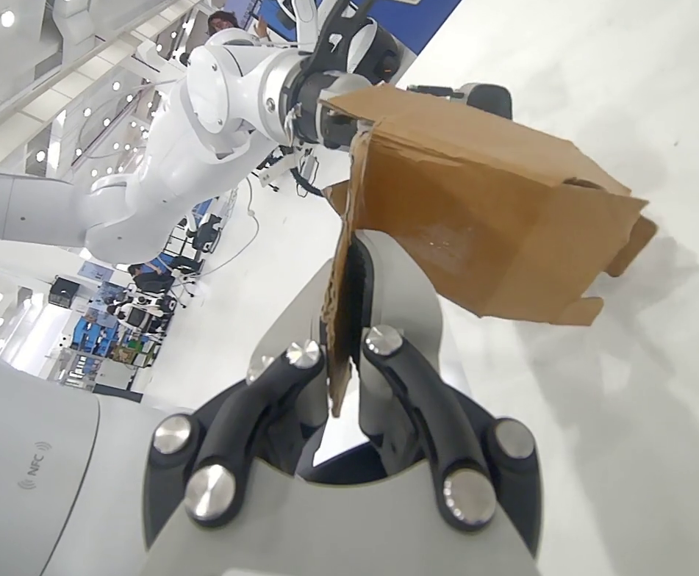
### Measured from the camera, is the point at 552,380 farther than the point at 694,468? Answer yes or no.
Yes

### In terms of distance to the camera, which is greater: the point at 117,337 or the point at 153,190?
It's the point at 117,337.

### Taking depth into account, what's the distance between the point at 153,190 and the point at 552,380?
It's about 417 mm.

### Between the point at 20,490 and the point at 660,208, how far is it?
About 497 mm apart.

### Depth to the point at 228,38, please.
297 mm.

### Give the depth of the point at 20,490 relative to the camera.
Estimated at 262 mm.

### Along the viewing direction, how far away is the point at 660,208?
Somewhere near 209 mm.

### What is the distance between the point at 228,38 and the point at 694,468, measured point to point?
435 mm

